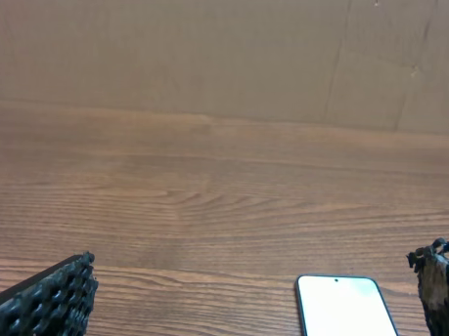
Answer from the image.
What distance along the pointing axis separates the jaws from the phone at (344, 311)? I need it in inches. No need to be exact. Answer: around 4 in
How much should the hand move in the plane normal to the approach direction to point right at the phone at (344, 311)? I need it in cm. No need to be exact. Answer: right by 8 cm, down by 16 cm
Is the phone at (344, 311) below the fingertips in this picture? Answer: yes
